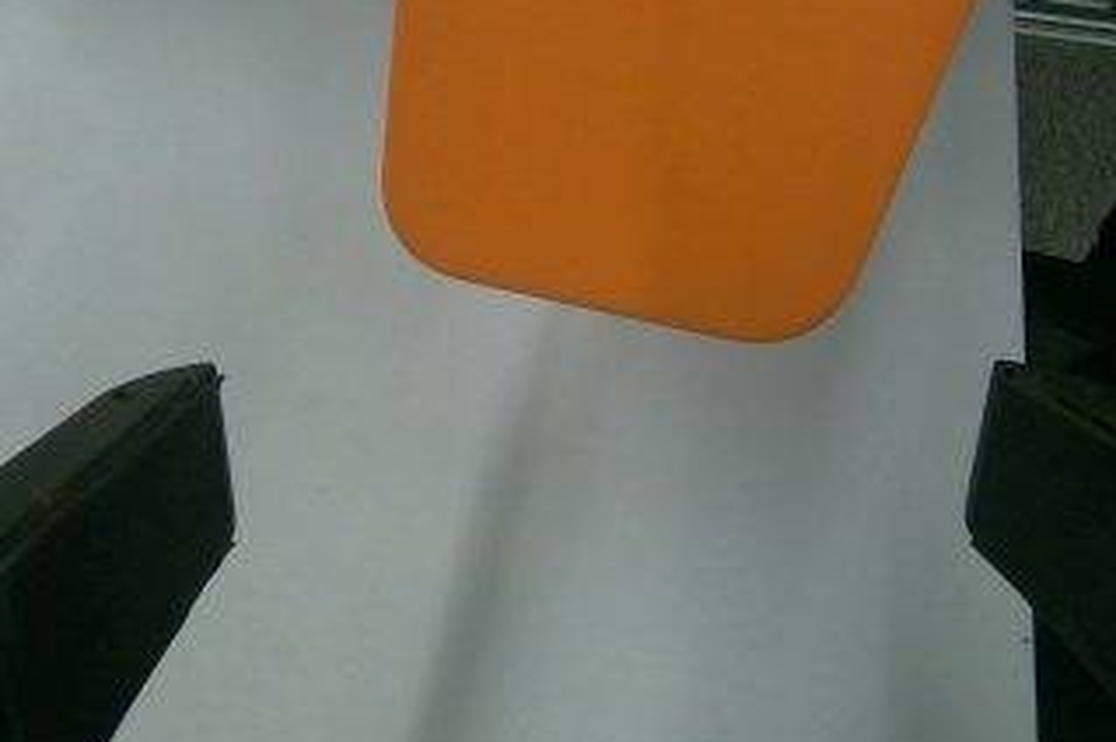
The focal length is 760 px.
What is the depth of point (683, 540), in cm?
17.8
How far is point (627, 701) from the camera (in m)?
0.16
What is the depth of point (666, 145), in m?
0.11
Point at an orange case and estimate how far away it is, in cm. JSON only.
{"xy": [662, 85], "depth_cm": 10.6}
